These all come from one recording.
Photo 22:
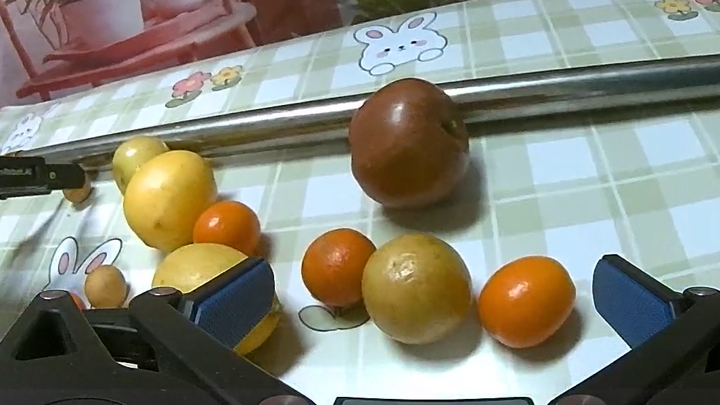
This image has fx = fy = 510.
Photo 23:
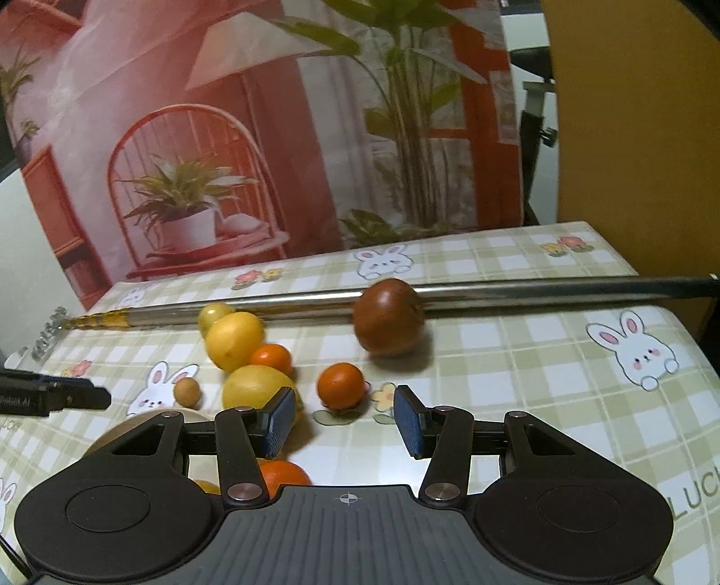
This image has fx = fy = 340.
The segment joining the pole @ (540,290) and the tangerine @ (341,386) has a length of 0.205 m.
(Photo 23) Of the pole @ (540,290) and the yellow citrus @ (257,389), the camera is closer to the yellow citrus.
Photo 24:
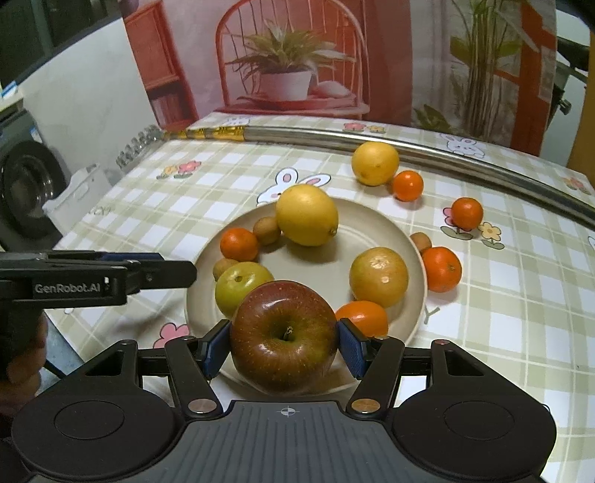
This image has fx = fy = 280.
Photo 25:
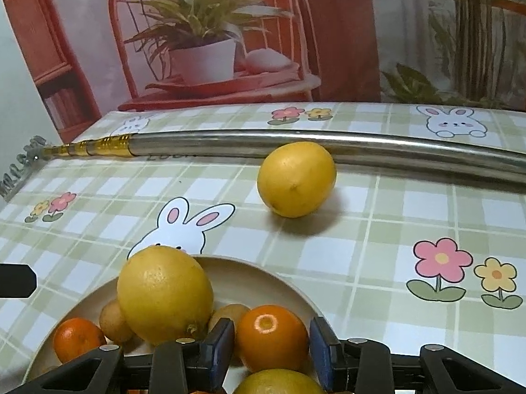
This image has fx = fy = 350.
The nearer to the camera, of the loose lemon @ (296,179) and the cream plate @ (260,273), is the cream plate.
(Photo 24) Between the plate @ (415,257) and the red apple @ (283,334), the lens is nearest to the red apple.
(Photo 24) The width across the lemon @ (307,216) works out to 0.056 m.
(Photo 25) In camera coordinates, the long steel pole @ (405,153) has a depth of 0.268 m.
